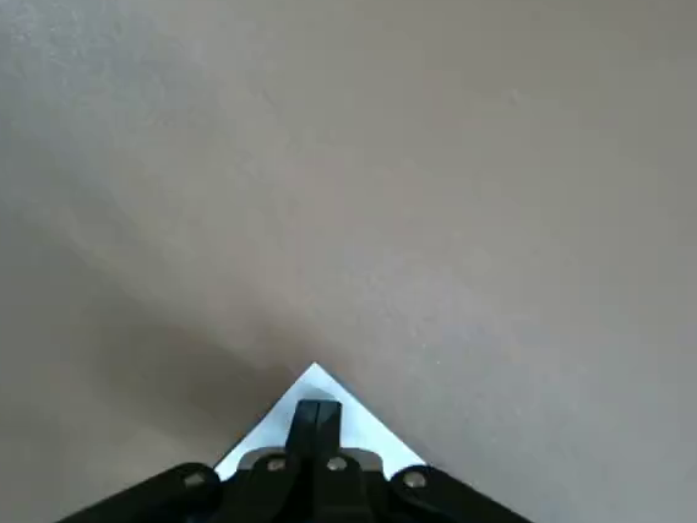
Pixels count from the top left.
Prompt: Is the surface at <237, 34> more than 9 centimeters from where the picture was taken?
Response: Yes

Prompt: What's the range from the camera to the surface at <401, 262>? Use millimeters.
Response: Approx. 158 millimeters

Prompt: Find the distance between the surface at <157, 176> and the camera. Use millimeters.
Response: Approx. 140 millimeters

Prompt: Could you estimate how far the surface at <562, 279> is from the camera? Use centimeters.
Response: Approx. 17.2 centimeters

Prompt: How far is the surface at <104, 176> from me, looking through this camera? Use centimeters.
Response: Approx. 13.7 centimeters

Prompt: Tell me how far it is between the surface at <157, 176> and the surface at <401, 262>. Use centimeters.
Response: Approx. 8.0 centimeters

